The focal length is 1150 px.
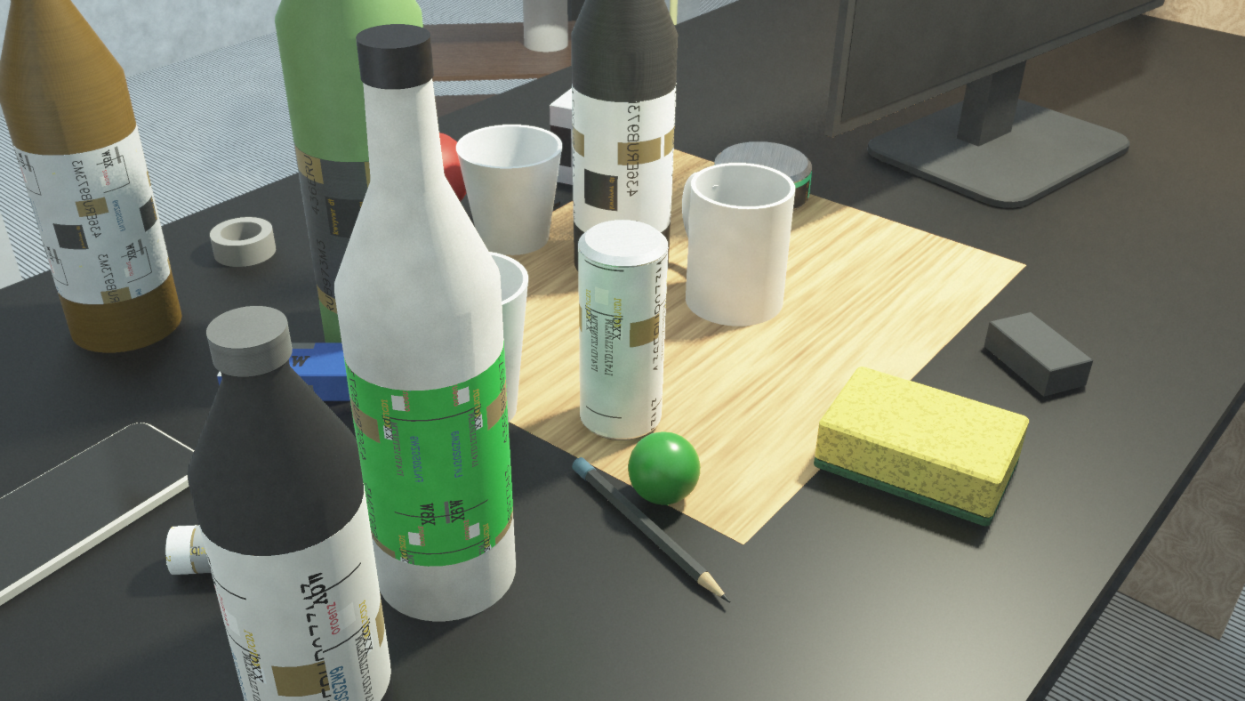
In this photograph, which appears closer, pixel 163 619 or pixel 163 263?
pixel 163 619

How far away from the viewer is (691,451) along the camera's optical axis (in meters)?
0.669

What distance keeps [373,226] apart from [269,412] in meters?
0.098

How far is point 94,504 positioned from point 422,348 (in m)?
0.282

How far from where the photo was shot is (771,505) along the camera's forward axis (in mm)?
685

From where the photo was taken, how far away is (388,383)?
523 mm

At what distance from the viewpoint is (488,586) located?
1.994ft

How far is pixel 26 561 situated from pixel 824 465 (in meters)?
0.459

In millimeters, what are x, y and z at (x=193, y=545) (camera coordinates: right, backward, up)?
(-230, -619, -105)

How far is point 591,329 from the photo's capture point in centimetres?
69.1

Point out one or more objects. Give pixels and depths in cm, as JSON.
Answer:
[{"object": "mug", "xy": [737, 242], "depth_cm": 80.9}, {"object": "cup", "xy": [510, 191], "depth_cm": 89.0}]

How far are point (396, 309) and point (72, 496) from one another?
0.298 meters

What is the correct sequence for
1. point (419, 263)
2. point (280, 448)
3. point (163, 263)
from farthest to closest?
point (163, 263), point (419, 263), point (280, 448)

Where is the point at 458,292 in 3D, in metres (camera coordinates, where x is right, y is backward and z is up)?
(-0.072, -0.508, 0.026)

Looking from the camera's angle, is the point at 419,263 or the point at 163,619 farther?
the point at 163,619

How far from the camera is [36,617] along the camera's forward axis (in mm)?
606

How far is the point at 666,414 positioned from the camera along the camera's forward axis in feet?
2.486

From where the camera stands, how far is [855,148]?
1.115m
